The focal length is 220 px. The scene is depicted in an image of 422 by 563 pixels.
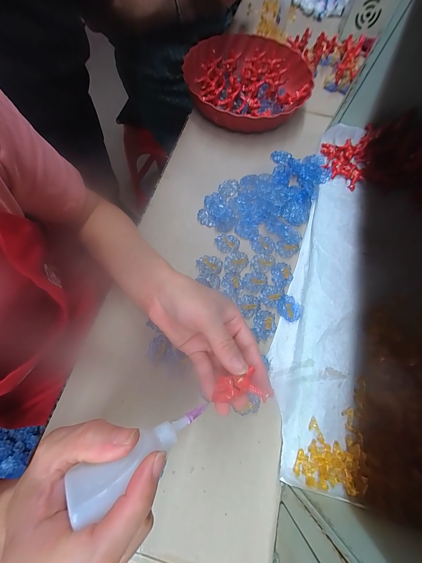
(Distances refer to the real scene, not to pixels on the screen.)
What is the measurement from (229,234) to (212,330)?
20.3 cm

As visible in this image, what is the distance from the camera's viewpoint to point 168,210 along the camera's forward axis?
1.199 ft

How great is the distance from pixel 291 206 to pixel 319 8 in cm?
64.6

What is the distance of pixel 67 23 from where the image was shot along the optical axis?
1.050 ft

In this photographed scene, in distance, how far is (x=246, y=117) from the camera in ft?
1.227

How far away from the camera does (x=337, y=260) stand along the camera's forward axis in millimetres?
324

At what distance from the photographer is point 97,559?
9.6 cm

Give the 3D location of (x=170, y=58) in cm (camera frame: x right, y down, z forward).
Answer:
(-10.1, -56.0, 54.7)

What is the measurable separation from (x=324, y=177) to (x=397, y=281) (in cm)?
20.3

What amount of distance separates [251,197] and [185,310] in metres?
0.261

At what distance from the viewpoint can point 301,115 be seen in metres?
0.442

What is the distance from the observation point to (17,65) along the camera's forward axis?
0.304m

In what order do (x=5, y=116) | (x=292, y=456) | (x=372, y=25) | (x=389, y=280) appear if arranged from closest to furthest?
1. (x=5, y=116)
2. (x=292, y=456)
3. (x=389, y=280)
4. (x=372, y=25)

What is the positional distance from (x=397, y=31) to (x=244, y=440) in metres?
0.552

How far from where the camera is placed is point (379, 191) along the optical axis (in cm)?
36.3

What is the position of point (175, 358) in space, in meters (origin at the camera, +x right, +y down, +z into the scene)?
(-0.047, 0.102, 0.289)

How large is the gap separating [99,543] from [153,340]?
0.200 meters

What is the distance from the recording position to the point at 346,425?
0.252m

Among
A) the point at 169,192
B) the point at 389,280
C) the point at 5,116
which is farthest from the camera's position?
the point at 169,192

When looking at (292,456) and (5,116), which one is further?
(292,456)

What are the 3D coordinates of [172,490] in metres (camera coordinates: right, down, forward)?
(-0.043, 0.232, 0.241)

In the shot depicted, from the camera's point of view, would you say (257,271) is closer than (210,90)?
Yes

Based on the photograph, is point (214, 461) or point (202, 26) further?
point (202, 26)
